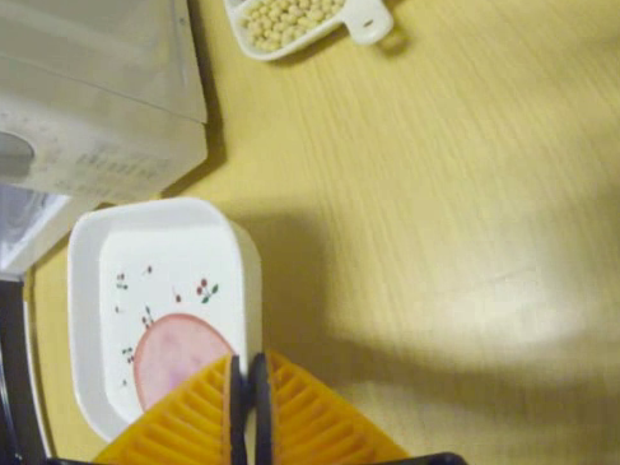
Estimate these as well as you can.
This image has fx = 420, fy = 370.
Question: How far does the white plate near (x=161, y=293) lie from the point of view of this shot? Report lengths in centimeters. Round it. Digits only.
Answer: 18

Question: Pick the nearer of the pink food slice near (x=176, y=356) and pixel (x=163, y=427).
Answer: pixel (x=163, y=427)

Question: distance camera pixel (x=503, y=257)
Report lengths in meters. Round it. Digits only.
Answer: 0.15

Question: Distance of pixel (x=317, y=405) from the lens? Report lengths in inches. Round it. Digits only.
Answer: 4

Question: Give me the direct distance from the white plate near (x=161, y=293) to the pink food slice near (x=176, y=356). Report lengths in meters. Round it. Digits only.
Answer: 0.03

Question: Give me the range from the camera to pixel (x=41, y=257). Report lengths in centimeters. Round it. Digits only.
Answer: 42

